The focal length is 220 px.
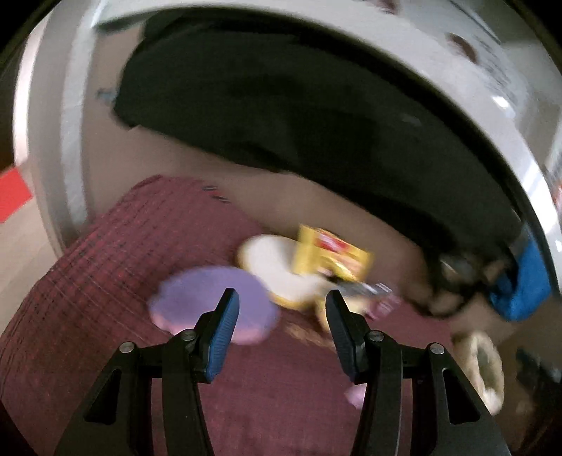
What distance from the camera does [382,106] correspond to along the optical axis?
178 mm

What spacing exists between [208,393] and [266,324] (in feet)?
0.258

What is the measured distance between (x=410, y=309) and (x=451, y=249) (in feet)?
0.420

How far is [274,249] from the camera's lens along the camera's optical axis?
0.262 m

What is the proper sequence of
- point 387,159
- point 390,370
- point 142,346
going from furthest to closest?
1. point 387,159
2. point 142,346
3. point 390,370

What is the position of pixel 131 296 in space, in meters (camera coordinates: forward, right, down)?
(0.159, -0.139, 0.055)

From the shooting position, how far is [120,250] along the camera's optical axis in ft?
0.595

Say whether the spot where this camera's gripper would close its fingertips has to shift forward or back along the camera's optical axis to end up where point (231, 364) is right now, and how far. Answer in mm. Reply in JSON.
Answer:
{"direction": "forward", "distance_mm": 26}

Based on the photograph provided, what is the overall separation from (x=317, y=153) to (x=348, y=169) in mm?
40

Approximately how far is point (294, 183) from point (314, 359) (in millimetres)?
208

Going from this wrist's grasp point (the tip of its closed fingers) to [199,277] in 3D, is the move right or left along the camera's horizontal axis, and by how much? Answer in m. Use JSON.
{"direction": "left", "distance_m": 0.072}

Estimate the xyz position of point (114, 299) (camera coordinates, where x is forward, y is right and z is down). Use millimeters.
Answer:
(147, -152, 56)

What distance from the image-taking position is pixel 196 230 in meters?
0.243

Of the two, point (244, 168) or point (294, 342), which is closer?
point (294, 342)

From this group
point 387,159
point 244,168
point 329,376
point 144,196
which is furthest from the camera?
point 244,168

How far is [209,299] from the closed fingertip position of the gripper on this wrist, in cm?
7.2

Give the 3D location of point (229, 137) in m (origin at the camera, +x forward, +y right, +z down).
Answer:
(0.225, -0.060, -0.115)

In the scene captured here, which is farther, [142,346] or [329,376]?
[329,376]

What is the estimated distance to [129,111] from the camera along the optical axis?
0.623ft

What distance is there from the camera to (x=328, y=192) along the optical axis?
0.267m

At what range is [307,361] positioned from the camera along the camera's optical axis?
185mm

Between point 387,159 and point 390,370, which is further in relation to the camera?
point 387,159

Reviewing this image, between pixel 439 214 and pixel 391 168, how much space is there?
8.6cm

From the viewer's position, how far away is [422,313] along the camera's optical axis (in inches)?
11.80

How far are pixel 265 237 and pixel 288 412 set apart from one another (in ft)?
0.659

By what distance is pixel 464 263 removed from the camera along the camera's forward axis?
0.868 ft

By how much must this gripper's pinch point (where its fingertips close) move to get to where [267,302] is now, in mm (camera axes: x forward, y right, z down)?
(60, -13, 24)
